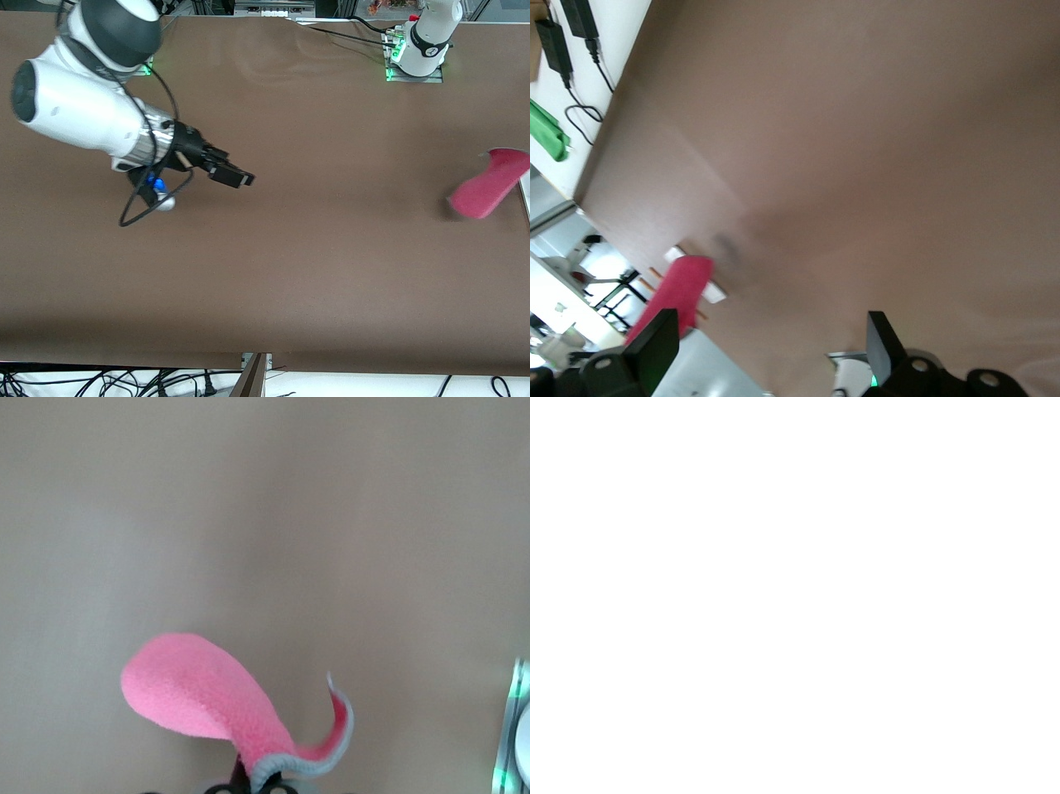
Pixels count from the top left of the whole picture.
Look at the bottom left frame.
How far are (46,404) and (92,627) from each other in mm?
261

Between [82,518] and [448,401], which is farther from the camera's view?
[448,401]

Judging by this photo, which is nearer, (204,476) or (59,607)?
(59,607)

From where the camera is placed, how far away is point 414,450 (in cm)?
60.4

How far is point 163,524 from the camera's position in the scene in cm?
49.4

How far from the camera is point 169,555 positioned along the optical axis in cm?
49.1

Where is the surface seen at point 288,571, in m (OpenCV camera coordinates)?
(0.031, -0.030, 0.526)

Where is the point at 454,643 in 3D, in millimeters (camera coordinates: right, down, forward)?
(276, 69, 575)

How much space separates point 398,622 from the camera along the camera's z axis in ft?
1.82

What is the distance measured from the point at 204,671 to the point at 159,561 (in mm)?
322

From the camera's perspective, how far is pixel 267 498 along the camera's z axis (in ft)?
1.75

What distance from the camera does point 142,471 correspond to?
1.629 feet

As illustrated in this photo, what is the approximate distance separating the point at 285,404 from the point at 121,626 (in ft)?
1.19

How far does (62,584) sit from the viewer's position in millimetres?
457

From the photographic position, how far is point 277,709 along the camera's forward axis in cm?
49.7

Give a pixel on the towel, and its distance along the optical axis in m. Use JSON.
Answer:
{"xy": [231, 704], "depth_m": 0.166}

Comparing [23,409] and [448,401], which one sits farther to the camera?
[448,401]

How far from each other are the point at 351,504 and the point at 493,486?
260 millimetres
